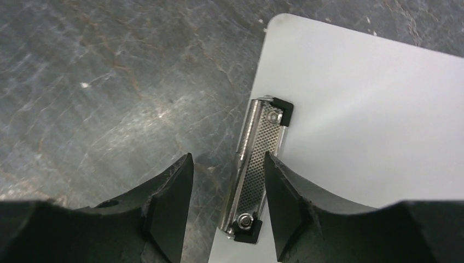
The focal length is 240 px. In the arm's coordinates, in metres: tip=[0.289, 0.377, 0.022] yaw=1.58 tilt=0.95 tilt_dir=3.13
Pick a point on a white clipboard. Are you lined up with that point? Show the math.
White clipboard: pixel (372, 120)
Spot straight below the gripper: (228, 157)
Error right in the picture ≈ 0.099 m
Error up in the picture ≈ 0.025 m
Picture right, in the arm's axes = (cos(yaw), sin(yaw)) = (cos(1.58), sin(1.58)) = (-0.009, 1.000)
Picture up, in the arm's axes = (-sin(yaw), cos(yaw)) = (-1.000, -0.009)
Move = error right × picture right + error up × picture up = 0.099 × (-0.009, 1.000) + 0.025 × (-1.000, -0.009) = (-0.026, 0.099) m
New position = tip + move = (0.289, 0.377) + (-0.026, 0.099) = (0.263, 0.476) m
Length of the move = √((-0.026)² + 0.099²) = 0.102 m
Lined up (within 0.02 m)? 0.102 ≥ 0.02, so no
